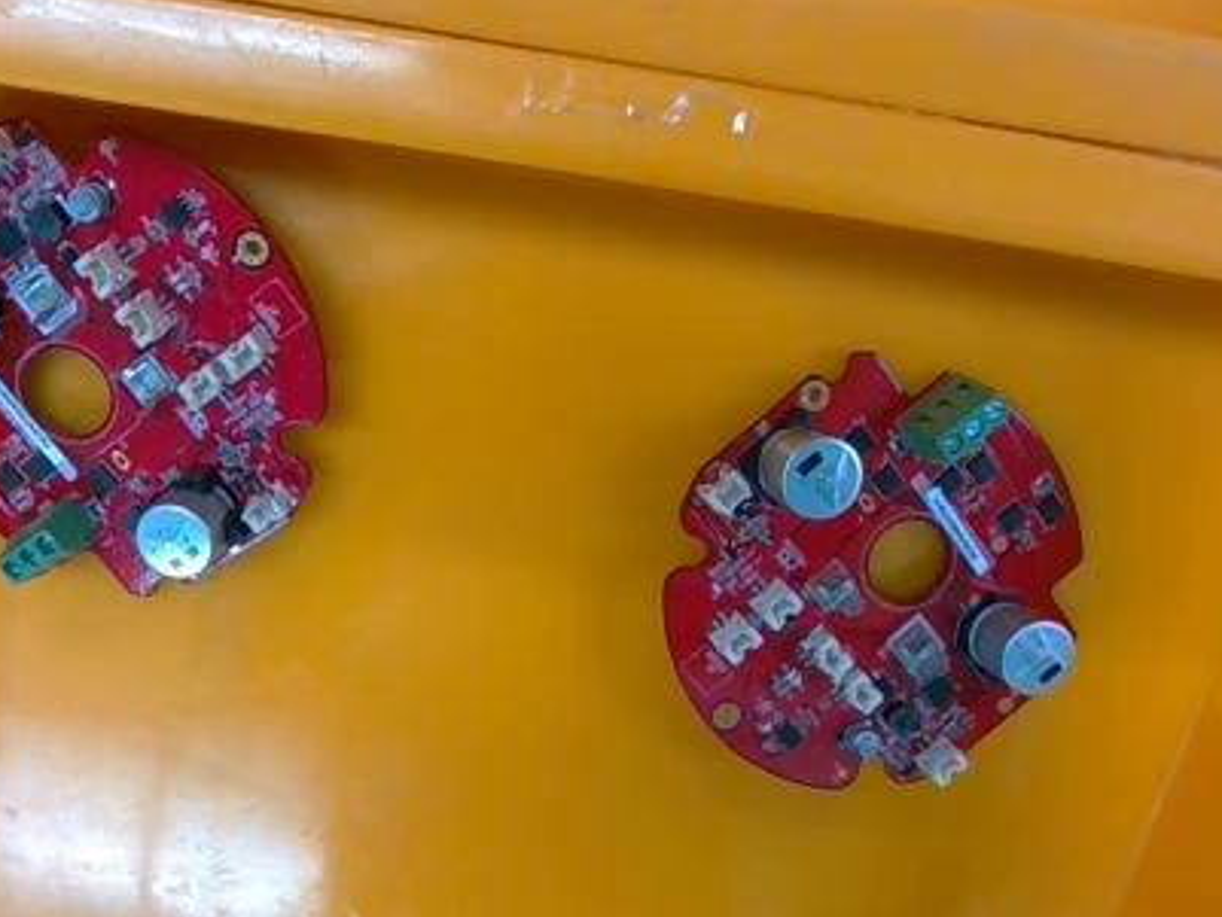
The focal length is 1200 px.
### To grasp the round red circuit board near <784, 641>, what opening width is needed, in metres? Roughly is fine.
approx. 0.09 m

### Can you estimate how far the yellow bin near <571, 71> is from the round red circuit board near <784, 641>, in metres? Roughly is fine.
approx. 0.13 m

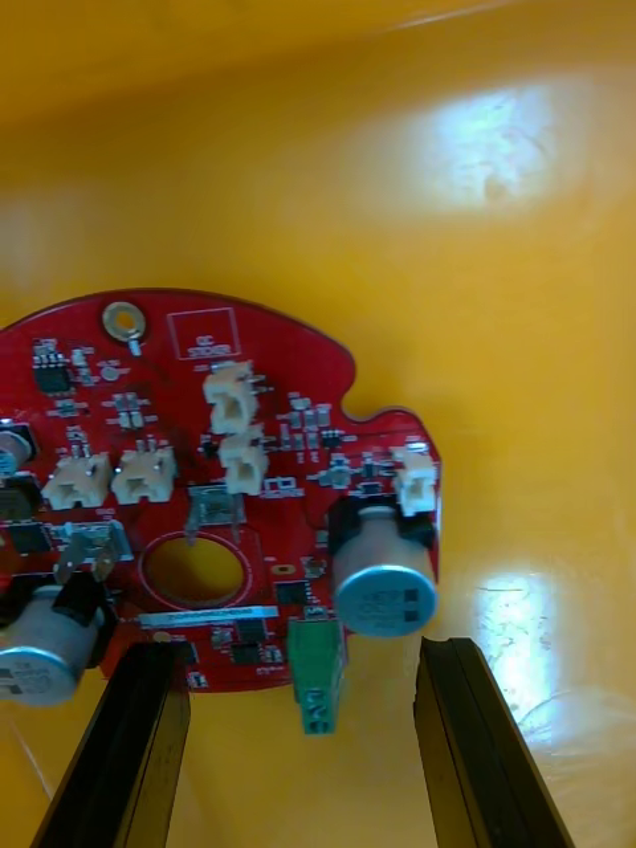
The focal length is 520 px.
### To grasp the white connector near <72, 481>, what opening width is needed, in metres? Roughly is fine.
approx. 0.01 m

